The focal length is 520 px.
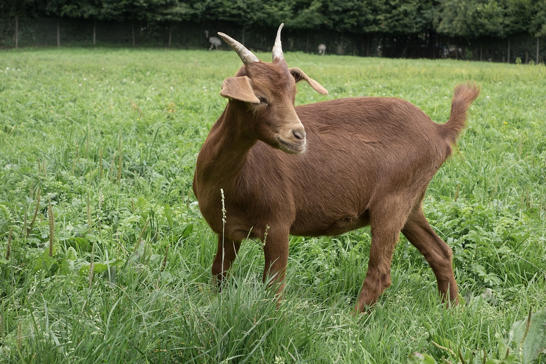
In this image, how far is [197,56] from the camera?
2669 cm

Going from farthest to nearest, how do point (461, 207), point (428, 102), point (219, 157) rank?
point (428, 102), point (461, 207), point (219, 157)

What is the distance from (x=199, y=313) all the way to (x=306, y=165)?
50.5 inches

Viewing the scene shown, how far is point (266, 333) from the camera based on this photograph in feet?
7.91

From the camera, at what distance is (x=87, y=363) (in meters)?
2.20

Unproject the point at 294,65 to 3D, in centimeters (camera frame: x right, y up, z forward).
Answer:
(89, 486, 2183)

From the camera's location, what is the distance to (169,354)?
2398 mm

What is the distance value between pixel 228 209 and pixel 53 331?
3.81 ft

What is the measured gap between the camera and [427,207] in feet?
15.3

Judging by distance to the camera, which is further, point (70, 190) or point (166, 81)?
point (166, 81)

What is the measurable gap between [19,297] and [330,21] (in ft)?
134

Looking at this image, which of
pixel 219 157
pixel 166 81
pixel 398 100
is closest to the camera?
pixel 219 157

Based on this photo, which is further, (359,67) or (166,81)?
(359,67)

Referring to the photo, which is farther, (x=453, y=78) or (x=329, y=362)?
(x=453, y=78)

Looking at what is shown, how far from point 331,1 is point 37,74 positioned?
32.0 metres

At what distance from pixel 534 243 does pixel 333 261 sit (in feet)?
5.25

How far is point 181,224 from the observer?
4133 mm

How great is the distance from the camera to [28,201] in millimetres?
4102

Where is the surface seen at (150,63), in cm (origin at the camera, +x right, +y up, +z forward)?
(-445, 429, 1895)

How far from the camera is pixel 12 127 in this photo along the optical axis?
6.32 metres

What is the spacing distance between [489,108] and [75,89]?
744 cm

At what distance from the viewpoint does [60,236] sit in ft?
12.0

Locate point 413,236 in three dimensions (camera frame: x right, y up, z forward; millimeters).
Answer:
(1030, -403, 3834)
